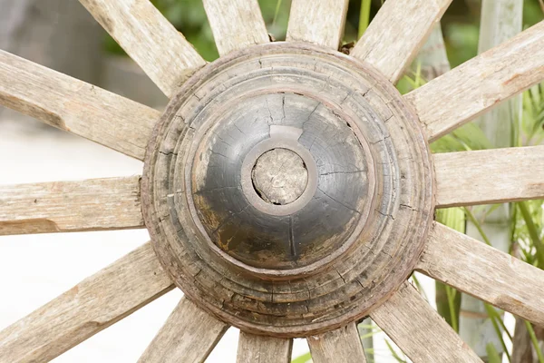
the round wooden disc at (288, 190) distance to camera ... 74.0 centimetres
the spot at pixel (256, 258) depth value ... 75.2 centimetres
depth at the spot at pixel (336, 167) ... 74.6 centimetres
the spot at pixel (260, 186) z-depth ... 74.0 centimetres
